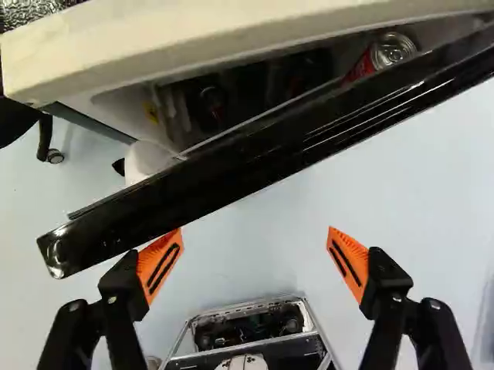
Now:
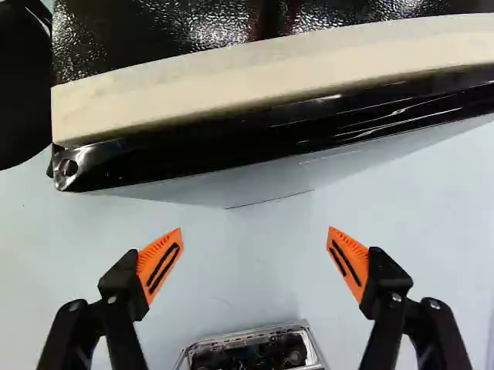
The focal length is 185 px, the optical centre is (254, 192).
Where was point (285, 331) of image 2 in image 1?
[283, 302]
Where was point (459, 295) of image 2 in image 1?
[455, 267]
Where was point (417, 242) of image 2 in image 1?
[416, 216]
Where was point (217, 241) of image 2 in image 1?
[215, 219]
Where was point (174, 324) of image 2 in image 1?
[177, 297]
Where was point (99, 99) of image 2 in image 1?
[50, 37]
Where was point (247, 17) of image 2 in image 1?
out of view
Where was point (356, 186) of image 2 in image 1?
[356, 161]
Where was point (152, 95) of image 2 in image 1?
[106, 28]
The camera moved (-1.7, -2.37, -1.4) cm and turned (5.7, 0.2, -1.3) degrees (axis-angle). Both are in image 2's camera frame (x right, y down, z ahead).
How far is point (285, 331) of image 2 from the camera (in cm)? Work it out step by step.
In image 1: (283, 302)
Lens distortion: small
With the camera's turn undone = (283, 302) rotated by (-5.7, -0.2, 1.3) degrees = (281, 329)
Parallax in x = 281 - 285 = -4 px, too small to triangulate
Depth: about 80.5 cm
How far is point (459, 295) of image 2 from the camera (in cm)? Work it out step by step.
In image 1: (455, 267)
Lens distortion: too large to triangulate
Depth: about 88.2 cm
